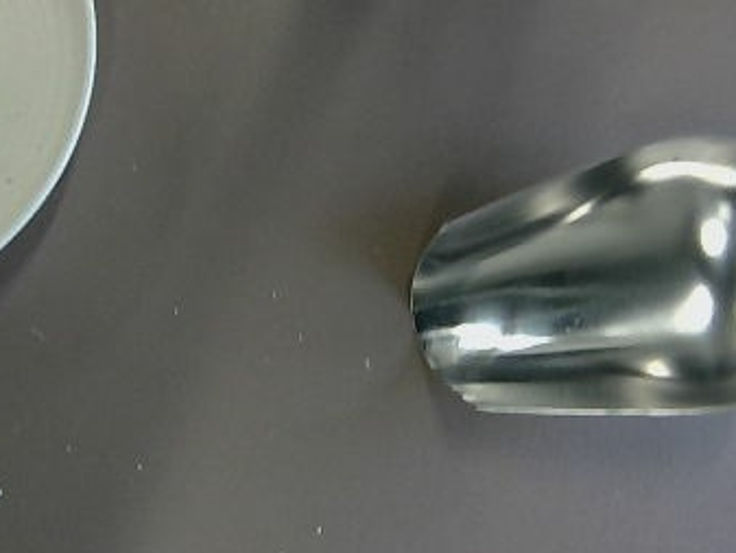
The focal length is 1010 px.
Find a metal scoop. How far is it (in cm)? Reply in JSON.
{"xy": [662, 280], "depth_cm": 37.1}
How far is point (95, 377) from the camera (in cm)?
37.5
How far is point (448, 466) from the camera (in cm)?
38.1
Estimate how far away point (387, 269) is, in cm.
39.0
